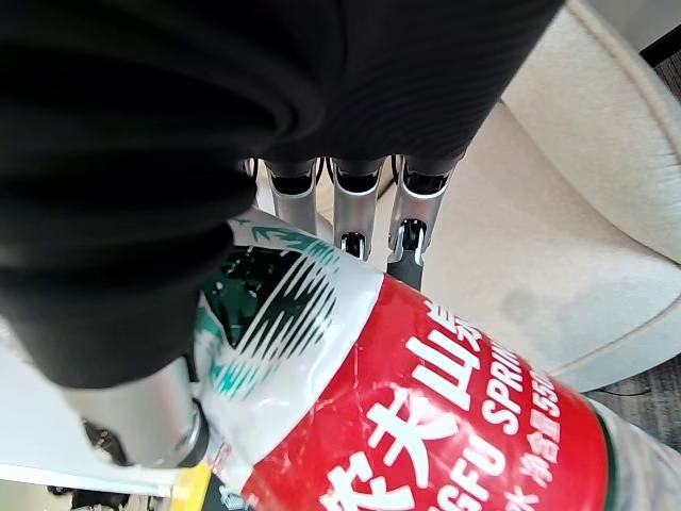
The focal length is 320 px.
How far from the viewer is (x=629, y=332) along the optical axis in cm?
32.4

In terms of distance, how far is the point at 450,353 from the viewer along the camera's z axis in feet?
0.261

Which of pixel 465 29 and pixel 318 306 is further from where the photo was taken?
pixel 318 306

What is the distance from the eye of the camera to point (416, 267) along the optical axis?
0.146 meters

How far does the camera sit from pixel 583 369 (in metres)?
0.357

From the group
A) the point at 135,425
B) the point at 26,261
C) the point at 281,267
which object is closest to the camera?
the point at 26,261

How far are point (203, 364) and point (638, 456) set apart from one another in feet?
0.349

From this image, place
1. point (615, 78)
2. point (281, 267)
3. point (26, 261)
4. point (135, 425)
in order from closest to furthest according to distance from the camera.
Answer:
point (26, 261) → point (135, 425) → point (281, 267) → point (615, 78)

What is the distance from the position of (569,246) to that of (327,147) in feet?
1.075

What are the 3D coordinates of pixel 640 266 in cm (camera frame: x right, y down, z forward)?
(27.6, -0.1, 28.1)

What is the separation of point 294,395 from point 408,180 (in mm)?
85

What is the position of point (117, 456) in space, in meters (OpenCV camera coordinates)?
(-0.053, 0.047, 0.079)

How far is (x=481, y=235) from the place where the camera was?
0.371 metres

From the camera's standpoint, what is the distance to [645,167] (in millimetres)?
254

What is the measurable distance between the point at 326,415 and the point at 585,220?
1.098 feet

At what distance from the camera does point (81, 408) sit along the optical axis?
6.3 centimetres

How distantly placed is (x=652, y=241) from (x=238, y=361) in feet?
1.173

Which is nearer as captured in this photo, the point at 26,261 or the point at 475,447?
the point at 26,261

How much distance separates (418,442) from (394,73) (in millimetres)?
72

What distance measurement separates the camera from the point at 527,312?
33.3 centimetres

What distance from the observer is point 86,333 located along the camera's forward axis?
5.1 cm

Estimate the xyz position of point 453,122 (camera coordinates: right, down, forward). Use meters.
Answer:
(0.026, -0.031, 0.068)

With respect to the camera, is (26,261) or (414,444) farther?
(414,444)
